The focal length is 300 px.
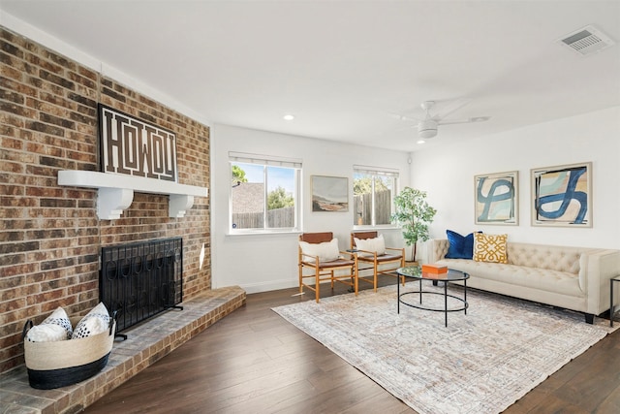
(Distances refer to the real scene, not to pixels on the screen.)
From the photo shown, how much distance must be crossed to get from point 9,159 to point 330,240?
3867mm

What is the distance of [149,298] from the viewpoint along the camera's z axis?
289 centimetres

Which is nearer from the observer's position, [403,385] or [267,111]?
[403,385]

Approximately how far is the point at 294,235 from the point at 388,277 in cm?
196

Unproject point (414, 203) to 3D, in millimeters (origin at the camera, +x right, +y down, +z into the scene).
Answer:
(1970, -73, 5637)

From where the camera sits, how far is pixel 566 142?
393 cm

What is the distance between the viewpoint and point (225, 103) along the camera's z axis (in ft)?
11.2

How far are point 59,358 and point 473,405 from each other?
98.5 inches

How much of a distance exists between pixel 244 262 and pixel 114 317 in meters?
2.28

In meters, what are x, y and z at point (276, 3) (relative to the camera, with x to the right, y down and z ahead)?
(-0.20, -1.21, 1.77)

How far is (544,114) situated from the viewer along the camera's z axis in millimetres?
3822

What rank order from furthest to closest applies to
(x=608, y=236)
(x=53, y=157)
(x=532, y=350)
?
(x=608, y=236) → (x=532, y=350) → (x=53, y=157)

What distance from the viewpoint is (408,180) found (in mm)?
6207

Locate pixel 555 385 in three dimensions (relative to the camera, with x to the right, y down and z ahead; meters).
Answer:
(1.68, 1.22, 2.04)

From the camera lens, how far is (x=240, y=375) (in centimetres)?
220

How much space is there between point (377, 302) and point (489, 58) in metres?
2.91

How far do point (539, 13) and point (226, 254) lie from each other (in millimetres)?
4024

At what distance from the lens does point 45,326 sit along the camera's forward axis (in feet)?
6.08

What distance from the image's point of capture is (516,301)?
3857 mm

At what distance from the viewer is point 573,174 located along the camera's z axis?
3.85 m

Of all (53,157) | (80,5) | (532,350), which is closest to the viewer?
(80,5)

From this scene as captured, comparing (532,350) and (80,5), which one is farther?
(532,350)
